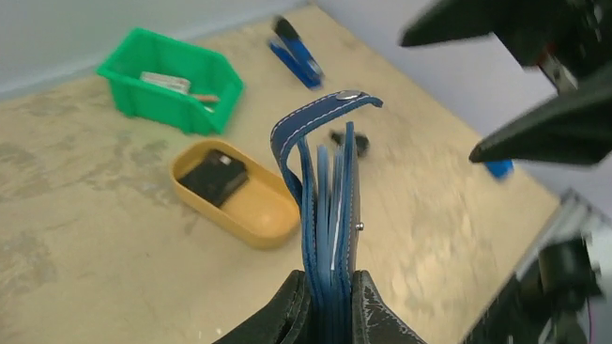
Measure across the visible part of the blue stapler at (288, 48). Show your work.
True size ≈ 15.1 cm
Endpoints: (273, 25), (315, 89)
Size in the image = sqrt((315 - 273)^2 + (89 - 25)^2) = 77 px
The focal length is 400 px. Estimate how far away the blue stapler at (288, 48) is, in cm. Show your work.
Depth = focal length * true size / size in the image = 400 * 15.1 / 77 = 78.4 cm
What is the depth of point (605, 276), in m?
0.484
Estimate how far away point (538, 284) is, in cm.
57.5
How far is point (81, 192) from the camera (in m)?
0.533
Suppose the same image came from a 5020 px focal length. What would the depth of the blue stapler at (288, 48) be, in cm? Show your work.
Depth = focal length * true size / size in the image = 5020 * 15.1 / 77 = 984.4 cm
